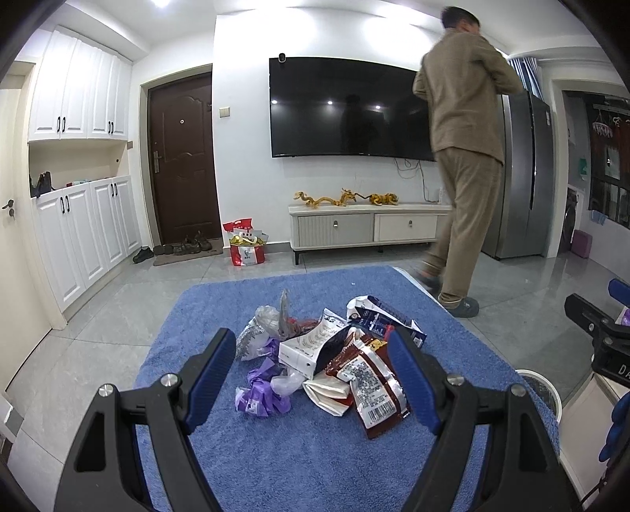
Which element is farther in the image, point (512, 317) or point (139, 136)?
point (139, 136)

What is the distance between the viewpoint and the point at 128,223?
2099 millimetres

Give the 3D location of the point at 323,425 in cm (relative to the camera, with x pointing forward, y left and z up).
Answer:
(24.5, -1.5, -19.3)

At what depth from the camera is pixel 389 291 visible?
0.53 m

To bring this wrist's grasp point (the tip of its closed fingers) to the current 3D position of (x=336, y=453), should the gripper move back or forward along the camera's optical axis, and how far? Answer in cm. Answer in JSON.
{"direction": "forward", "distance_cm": 7.8}

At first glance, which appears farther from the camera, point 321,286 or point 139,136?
point 139,136

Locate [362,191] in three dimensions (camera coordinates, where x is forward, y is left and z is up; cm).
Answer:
(199.5, -44.0, 64.4)

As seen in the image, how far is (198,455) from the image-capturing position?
0.19 m

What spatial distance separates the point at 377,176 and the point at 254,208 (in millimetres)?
1101

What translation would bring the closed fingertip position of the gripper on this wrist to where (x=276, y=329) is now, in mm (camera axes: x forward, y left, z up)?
(224, 52, -61)

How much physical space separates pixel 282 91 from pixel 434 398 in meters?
2.07

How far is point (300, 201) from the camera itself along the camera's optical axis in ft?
6.29

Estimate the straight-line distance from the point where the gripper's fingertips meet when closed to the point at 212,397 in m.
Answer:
0.07

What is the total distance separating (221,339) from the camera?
102 mm

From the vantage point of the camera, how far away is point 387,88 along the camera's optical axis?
5.228 feet

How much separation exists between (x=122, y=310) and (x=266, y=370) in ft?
5.40

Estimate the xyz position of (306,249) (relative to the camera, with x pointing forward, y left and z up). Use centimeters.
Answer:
(185.4, 3.6, 12.6)

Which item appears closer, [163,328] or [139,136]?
[163,328]

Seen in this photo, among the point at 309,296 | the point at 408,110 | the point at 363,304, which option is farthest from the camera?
the point at 408,110

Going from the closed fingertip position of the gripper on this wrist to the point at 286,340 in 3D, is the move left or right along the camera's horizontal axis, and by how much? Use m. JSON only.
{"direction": "left", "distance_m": 0.032}

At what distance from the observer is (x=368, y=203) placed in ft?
6.42

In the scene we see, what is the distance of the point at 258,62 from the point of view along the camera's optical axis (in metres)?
1.47

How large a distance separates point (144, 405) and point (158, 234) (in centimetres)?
313.4

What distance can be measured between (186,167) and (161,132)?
1.963 ft

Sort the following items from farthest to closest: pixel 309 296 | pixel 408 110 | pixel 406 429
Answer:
pixel 408 110 > pixel 309 296 > pixel 406 429

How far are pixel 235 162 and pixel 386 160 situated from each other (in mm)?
1304

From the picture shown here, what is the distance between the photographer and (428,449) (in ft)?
0.63
